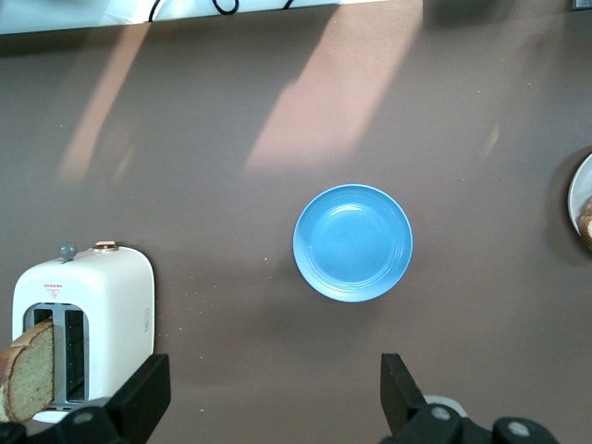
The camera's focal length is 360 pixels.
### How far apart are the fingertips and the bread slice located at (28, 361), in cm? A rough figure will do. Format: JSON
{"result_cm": 44}

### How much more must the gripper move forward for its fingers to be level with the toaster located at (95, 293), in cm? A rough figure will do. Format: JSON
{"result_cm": 30}

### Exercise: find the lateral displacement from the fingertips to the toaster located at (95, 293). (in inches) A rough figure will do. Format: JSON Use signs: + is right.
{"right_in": -10}

